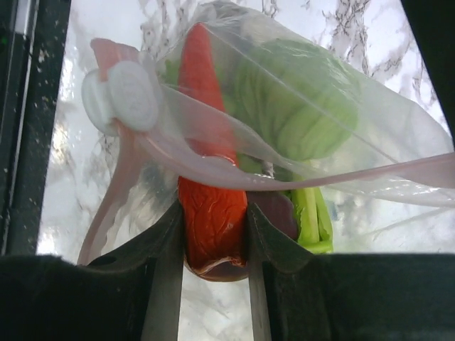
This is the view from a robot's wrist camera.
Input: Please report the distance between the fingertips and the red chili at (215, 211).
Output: 1.5 centimetres.
